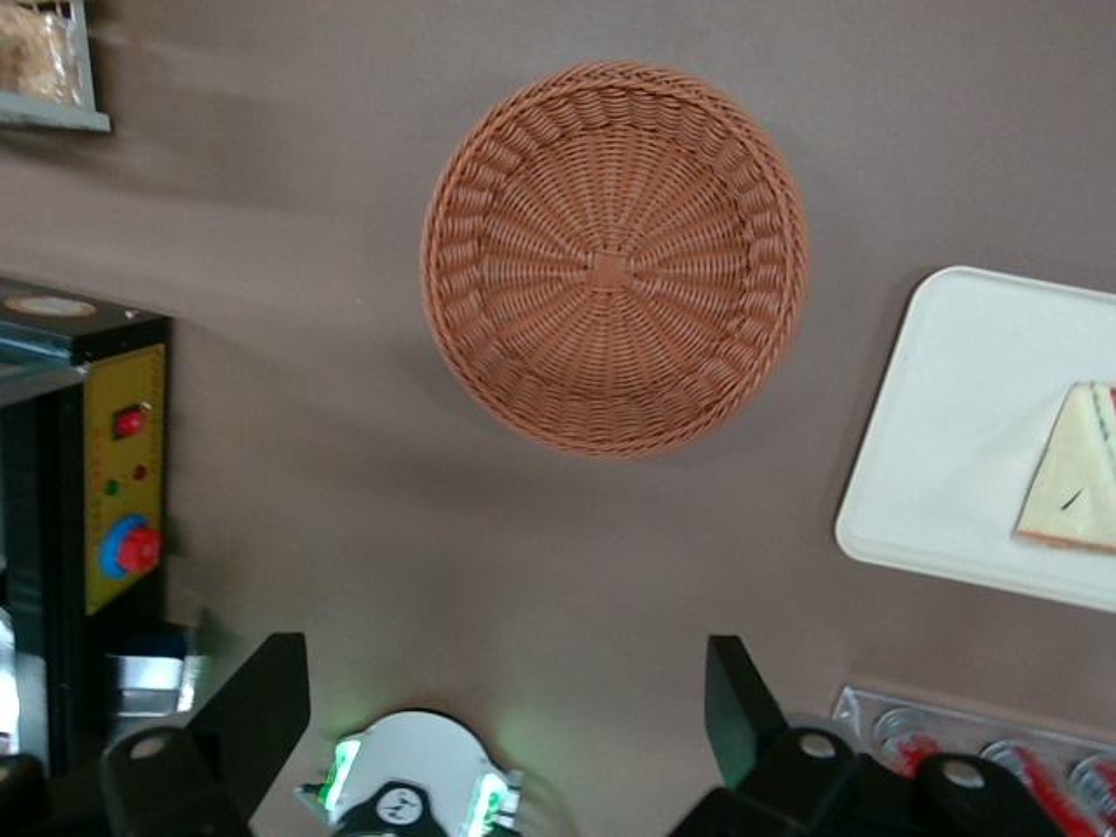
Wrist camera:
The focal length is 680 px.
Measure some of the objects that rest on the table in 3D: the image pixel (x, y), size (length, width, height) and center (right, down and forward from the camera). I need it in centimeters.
round wicker basket: [614, 260]; [28.3, 28.2, 6.0]; [4.2, -11.7, 54.1] cm

